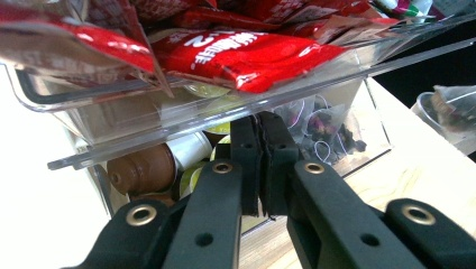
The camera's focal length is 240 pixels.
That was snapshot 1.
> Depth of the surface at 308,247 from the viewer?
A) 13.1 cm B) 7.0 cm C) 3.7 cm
B
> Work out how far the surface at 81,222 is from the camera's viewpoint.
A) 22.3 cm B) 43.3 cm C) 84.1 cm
A
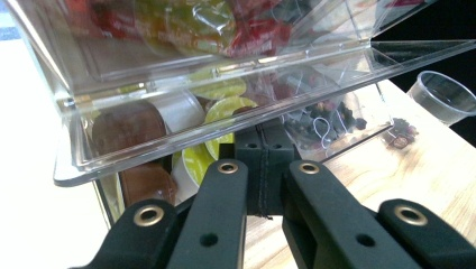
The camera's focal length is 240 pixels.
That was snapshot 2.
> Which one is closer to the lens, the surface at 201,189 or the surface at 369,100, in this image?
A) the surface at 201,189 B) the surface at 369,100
A
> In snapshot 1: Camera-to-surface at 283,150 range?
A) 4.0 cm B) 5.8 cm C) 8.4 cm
C
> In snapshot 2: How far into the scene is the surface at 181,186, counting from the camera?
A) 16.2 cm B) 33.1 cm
A
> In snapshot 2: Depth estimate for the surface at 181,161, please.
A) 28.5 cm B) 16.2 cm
B
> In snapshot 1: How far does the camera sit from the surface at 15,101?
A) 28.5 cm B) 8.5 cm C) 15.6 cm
A
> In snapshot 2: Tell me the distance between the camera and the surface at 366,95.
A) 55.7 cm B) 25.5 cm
B
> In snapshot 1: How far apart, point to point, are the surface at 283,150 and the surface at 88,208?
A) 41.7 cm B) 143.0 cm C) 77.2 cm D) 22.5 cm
D
